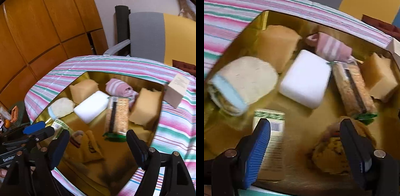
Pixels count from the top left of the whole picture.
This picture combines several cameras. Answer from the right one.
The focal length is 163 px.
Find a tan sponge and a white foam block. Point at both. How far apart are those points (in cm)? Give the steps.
Tan sponge: at (276, 45), depth ≈ 21.5 cm
White foam block: at (305, 79), depth ≈ 22.1 cm
Difference across the image ≈ 6.1 cm
Depth difference = 22.1 - 21.5 = 0.6 cm
Total distance = √(difference across the image² + depth difference²) = √(6.1² + 0.6²) = 6.1 cm
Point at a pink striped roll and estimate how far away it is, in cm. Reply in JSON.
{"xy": [331, 47], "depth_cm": 27.3}
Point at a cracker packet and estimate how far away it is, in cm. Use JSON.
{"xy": [353, 89], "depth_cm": 23.3}
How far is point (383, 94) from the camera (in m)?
0.258
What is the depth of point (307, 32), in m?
0.308
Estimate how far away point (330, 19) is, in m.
0.442
